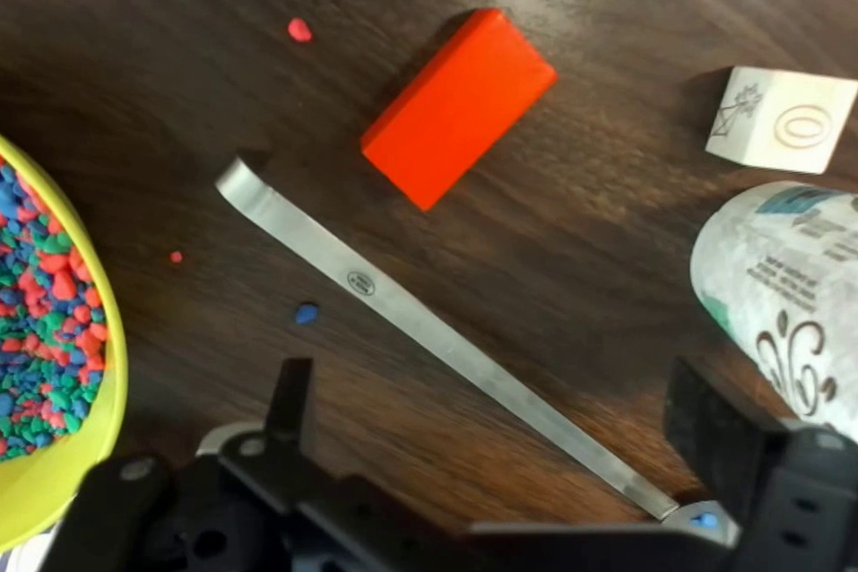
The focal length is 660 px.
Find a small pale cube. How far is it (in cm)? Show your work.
Position in the image: (784, 120)
Edges: (775, 169), (789, 71)
Size in the image = √((789 - 775)² + (169 - 71)²) = 99 px
Physical size ≈ 3.1 cm
Distance from the camera = focal length × physical size / size in the image = 660 × 3.1 / 99 = 20.7 cm
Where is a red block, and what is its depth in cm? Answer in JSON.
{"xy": [459, 112], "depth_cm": 20.7}
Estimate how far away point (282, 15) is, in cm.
22.2
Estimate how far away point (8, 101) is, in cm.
22.9
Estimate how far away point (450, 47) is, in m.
0.209
